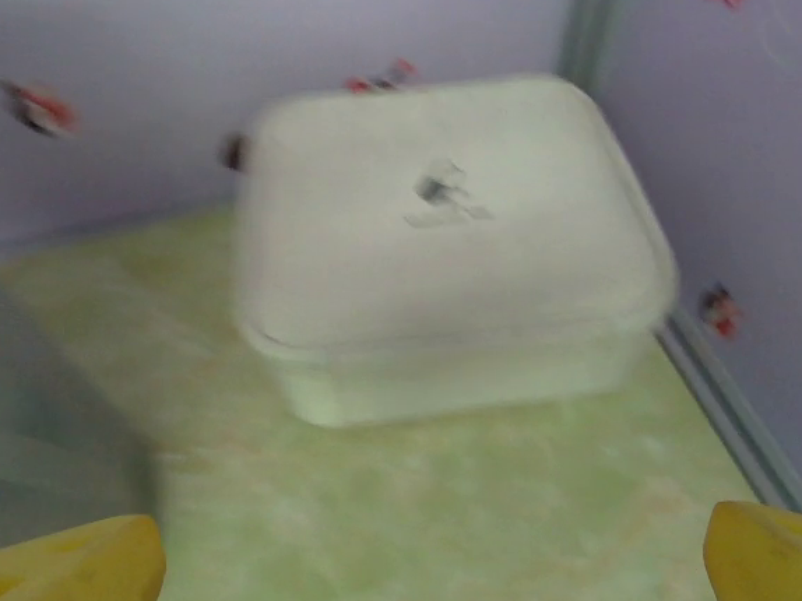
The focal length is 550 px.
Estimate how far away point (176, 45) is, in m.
0.40
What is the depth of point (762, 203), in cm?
35.9
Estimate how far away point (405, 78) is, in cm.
47.2
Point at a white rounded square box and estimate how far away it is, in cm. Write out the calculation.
Location: (439, 245)
Edges: (234, 271), (658, 221)
Apparent span = √((658 − 234)² + (271 − 221)²) = 427 px
Real span ≈ 25.9 cm
Depth = focal length × real span ÷ apparent span = 550 × 25.9 ÷ 427 = 33.4 cm
